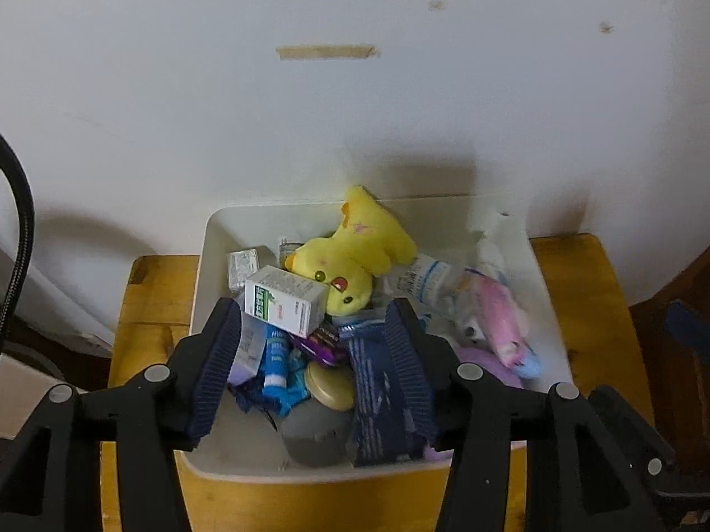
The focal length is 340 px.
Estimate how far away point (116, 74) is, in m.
0.202
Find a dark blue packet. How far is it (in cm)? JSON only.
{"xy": [385, 436], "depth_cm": 20.4}
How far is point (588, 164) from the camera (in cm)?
29.5
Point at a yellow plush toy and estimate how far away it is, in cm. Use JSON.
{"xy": [369, 241], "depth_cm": 28.4}
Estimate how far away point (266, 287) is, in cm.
25.6
